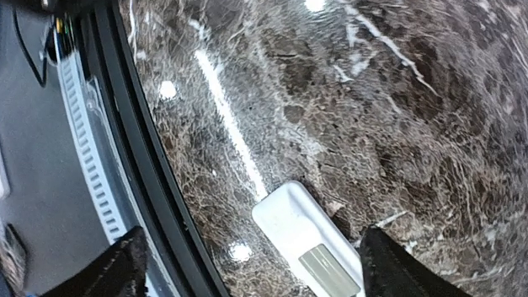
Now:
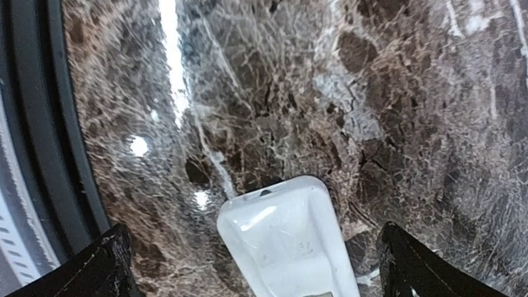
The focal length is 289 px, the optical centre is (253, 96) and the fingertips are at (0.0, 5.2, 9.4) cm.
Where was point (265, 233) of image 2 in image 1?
[272, 212]
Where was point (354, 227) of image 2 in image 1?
[333, 206]
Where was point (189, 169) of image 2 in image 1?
[236, 194]
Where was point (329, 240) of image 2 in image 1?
[309, 210]
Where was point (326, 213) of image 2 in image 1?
[300, 194]
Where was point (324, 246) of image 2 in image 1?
[307, 214]
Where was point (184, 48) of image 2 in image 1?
[219, 138]
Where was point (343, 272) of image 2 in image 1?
[330, 232]
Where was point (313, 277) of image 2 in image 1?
[306, 232]
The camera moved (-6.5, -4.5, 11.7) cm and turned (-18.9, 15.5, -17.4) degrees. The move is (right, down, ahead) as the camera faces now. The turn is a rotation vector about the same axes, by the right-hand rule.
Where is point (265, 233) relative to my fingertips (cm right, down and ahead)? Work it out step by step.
In image 1: (272, 212)
Lens distortion: significant, but it mostly cancels in the depth
With the camera's turn undone = (272, 212) rotated by (18.9, -15.5, 17.4) degrees = (175, 102)
Shift in y = 102 − 233 = -131 px
Pixels from centre = 102 − 96 = 6 px
Depth = (focal length × move down − pixels from centre × move ahead) / shift = (289 × (-4.5) − 6 × 11.7) / (-131) = (-1300.5 − 70.2) / (-131) = -1370.7 / (-131) = 10.5 cm
Right of the camera ≈ 0.5 cm
Down from the camera ≈ 5.4 cm
Offset = (right, down, depth) − fingertips = (0.5, 5.4, 10.5) − (0.0, 5.2, 9.4) = (0.5, 0.2, 1.1) cm
Between the fingers? maybe
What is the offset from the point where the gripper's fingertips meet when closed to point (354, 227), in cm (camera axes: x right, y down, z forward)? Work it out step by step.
In image 1: (333, 206)
Lens distortion: significant, but it mostly cancels in the depth
With the camera's turn undone = (333, 206) rotated by (18.9, -15.5, 17.4) degrees = (231, 111)
Shift in x = 231 − 354 = -123 px
Pixels from centre = 231 − 253 = -22 px
Depth = (focal length × move right − pixels from centre × move ahead) / shift = (289 × (-6.5) − (-22) × 11.7) / (-123) = (-1878.5 − (-257.4)) / (-123) = -1621.1 / (-123) = 13.2 cm
Right of the camera ≈ 5.2 cm
Down from the camera ≈ 6.7 cm
Offset = (right, down, depth) − fingertips = (5.2, 6.7, 13.2) − (0.0, 5.2, 9.4) = (5.2, 1.5, 3.8) cm
Between the fingers? no
